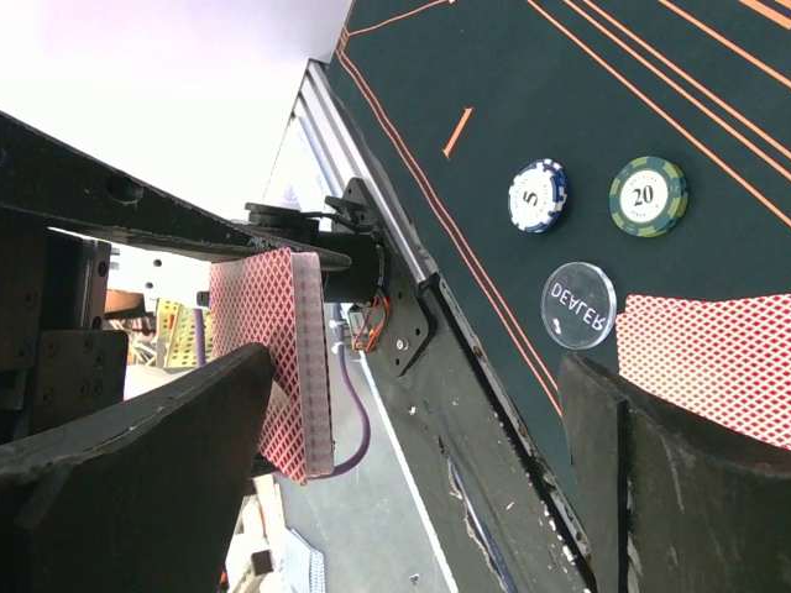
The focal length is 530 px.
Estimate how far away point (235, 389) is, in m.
0.120
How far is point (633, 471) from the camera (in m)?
0.089
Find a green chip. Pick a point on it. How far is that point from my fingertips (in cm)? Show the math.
Where the fingertips would meet: pixel (412, 357), depth: about 14.9 cm
Green chip: pixel (648, 190), depth: about 26.5 cm
Forward = object depth - fingertip depth = 26.5 - 14.9 = 11.6 cm
Right of the fingertips: about 11.4 cm
Down from the fingertips: about -6.9 cm
Straight-line distance = sqrt(forward^2 + right^2 + down^2) = sqrt(11.6^2 + 11.4^2 + (-6.9)^2) = 17.7 cm
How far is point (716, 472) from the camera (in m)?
0.064
